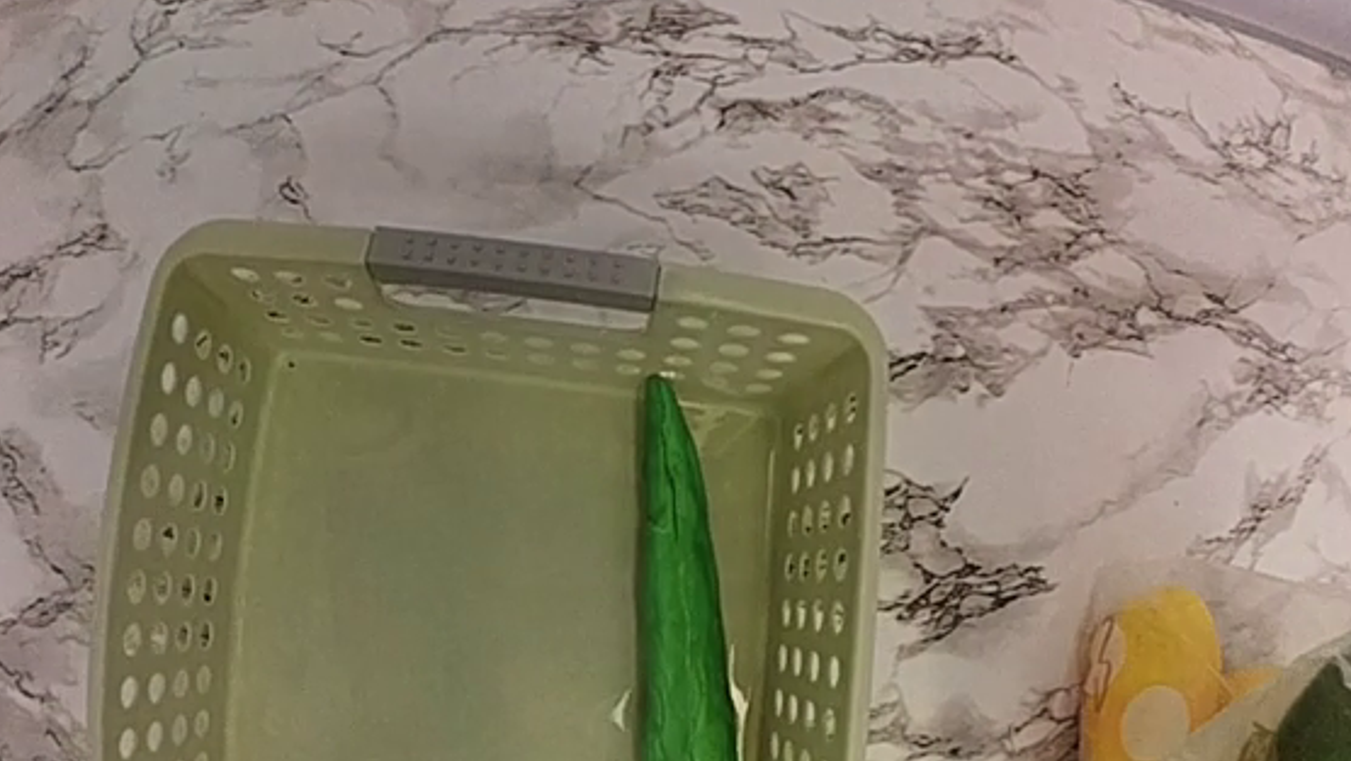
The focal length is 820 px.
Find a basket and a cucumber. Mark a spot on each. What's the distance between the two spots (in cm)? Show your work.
Basket: pixel (368, 589), depth: about 25.8 cm
Cucumber: pixel (686, 733), depth: about 24.8 cm
Offset in the image plane: about 11.9 cm
Depth offset = 25.8 - 24.8 = 1.0 cm
Total distance = sqrt(offset in the image plane^2 + depth offset^2) = sqrt(11.9^2 + 1.0^2) = 11.9 cm
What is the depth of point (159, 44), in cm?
27.4
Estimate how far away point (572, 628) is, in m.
0.270
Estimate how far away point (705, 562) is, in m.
0.264
